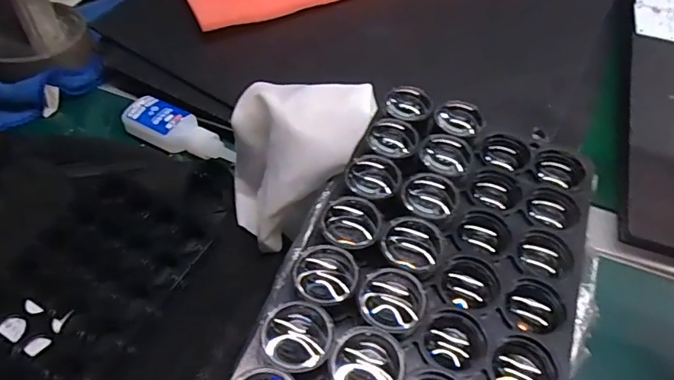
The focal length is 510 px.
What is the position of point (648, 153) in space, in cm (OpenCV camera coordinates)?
(24.2, -2.8, 39.7)

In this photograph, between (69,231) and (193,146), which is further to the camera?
(193,146)

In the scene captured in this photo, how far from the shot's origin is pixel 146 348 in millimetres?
283

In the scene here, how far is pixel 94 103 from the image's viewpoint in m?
0.44

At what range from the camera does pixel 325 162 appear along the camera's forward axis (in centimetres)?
26.2

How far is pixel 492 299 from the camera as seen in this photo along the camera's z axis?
0.18 metres

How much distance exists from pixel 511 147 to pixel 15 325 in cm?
28.1

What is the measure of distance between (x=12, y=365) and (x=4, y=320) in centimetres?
2.9

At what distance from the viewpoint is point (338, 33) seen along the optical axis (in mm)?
470

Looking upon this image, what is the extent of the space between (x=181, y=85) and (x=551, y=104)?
0.30 metres

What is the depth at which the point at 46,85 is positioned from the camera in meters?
0.41

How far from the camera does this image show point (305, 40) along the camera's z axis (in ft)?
1.51

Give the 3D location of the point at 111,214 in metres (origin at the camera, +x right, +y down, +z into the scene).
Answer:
(-0.142, 0.015, 0.321)

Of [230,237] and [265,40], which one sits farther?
[265,40]

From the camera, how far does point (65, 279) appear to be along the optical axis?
0.29 metres

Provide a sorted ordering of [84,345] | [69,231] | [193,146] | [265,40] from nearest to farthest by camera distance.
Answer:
1. [84,345]
2. [69,231]
3. [193,146]
4. [265,40]

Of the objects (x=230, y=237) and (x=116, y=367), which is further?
(x=230, y=237)

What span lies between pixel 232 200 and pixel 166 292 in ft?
0.24

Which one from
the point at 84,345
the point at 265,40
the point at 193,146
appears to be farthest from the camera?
the point at 265,40

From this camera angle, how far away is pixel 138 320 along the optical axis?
28.7 centimetres

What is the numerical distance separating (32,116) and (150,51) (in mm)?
109

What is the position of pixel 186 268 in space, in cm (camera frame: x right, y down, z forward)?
(-9.1, 4.7, 30.8)

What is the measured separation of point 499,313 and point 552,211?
0.186 feet
